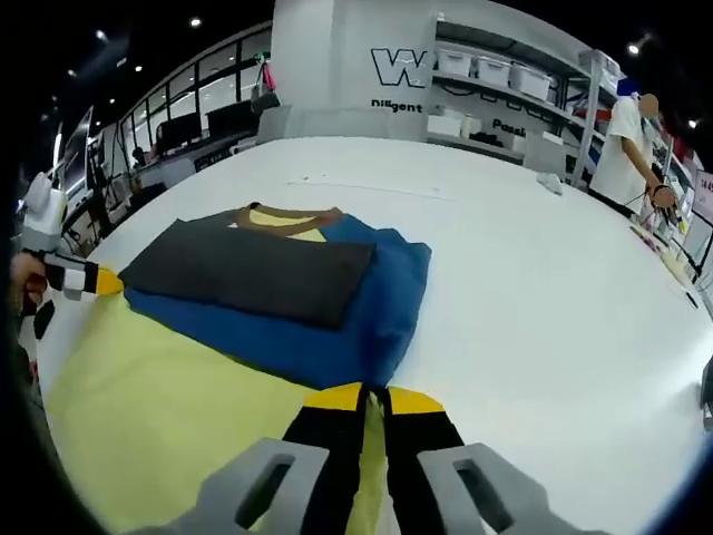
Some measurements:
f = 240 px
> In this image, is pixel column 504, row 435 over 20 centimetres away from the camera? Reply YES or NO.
NO.
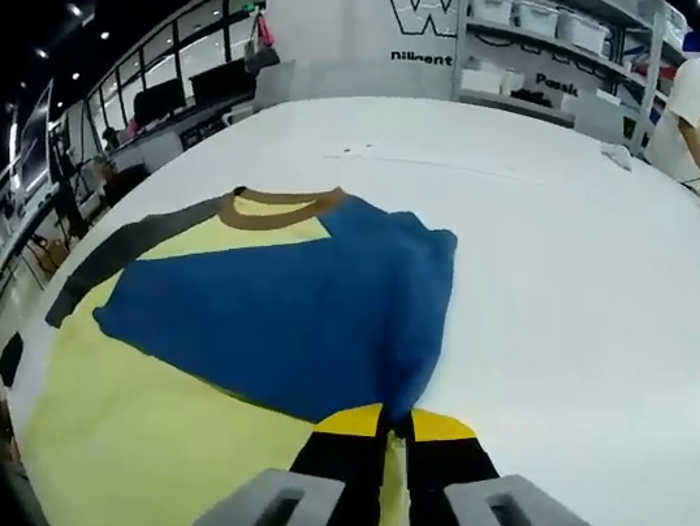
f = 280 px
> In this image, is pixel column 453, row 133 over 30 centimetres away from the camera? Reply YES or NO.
YES.
